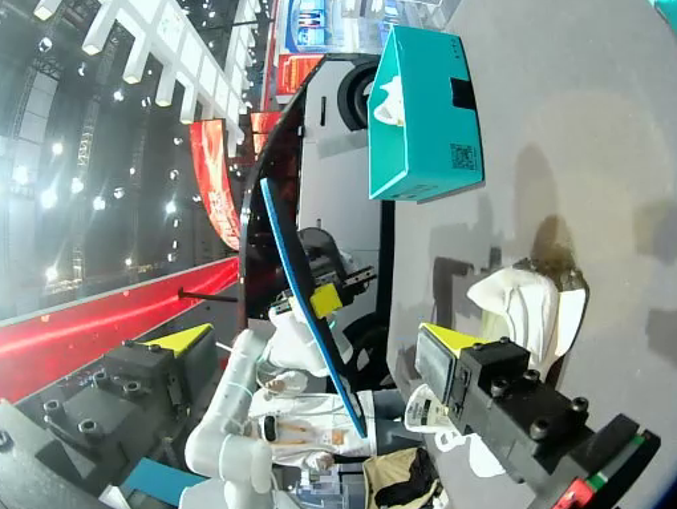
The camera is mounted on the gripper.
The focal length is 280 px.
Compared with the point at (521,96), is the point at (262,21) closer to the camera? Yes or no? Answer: no
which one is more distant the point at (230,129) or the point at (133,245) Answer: the point at (230,129)
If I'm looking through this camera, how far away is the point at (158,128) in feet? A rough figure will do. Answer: 17 feet
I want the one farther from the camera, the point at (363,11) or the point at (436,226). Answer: the point at (363,11)
